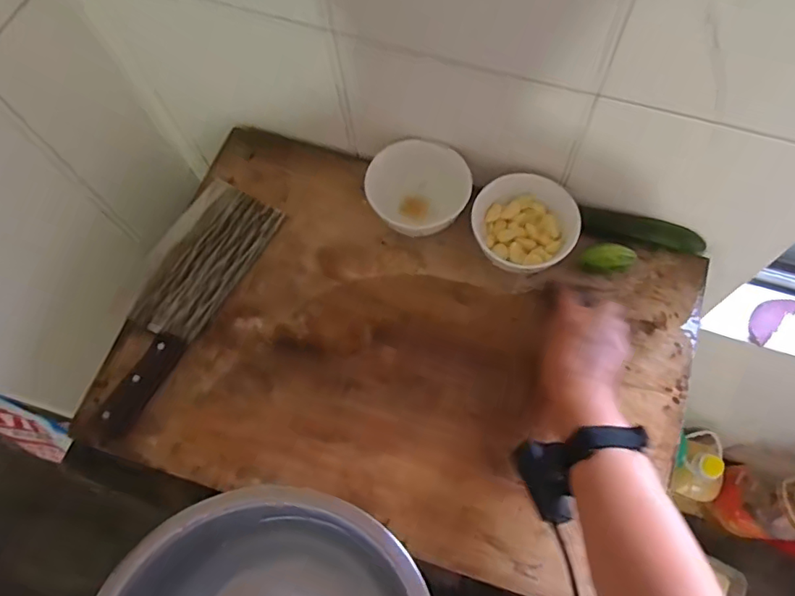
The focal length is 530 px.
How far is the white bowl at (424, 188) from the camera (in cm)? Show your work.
Edges: (363, 186), (473, 186)
Real size ≈ 12.0 cm
Apparent size = 473 − 363 = 110 px
Distance = focal length × real size ÷ apparent size = 530 × 12.0 ÷ 110 = 57.8 cm
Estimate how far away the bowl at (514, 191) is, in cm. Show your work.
Edges: (470, 222), (581, 222)
Real size ≈ 11.8 cm
Apparent size = 581 − 470 = 111 px
Distance = focal length × real size ÷ apparent size = 530 × 11.8 ÷ 111 = 56.3 cm
